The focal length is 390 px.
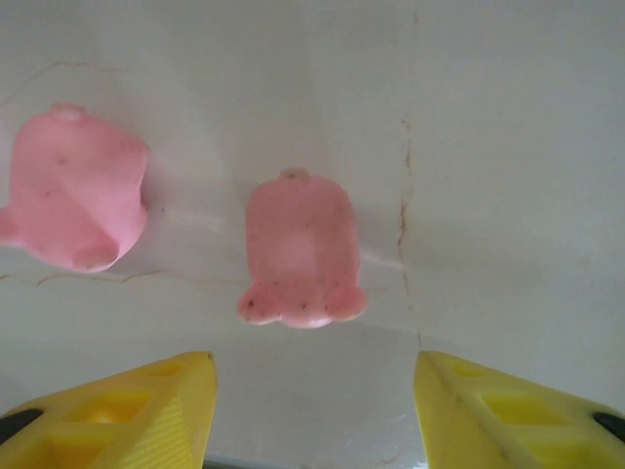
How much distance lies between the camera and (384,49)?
0.096 metres

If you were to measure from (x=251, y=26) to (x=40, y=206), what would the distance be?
68mm

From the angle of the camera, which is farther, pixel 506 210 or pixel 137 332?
pixel 137 332

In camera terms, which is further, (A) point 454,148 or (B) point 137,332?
(B) point 137,332

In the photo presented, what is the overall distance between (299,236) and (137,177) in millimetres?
46

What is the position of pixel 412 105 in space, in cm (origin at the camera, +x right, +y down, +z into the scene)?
(2.7, -3.4, 10.1)

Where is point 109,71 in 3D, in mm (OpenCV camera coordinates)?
(-54, -44, 102)

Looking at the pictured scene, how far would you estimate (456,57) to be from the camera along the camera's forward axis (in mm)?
95

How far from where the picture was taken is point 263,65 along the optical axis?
0.325ft

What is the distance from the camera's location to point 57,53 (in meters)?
0.101

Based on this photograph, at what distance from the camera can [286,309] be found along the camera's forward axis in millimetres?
97

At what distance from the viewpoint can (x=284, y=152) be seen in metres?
0.108

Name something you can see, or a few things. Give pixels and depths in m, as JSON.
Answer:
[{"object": "white table", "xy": [508, 147], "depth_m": 0.103}]

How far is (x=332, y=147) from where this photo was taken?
0.106 meters

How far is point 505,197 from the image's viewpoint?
109 mm

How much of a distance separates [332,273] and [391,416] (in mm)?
80

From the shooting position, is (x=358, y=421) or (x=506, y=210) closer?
(x=506, y=210)
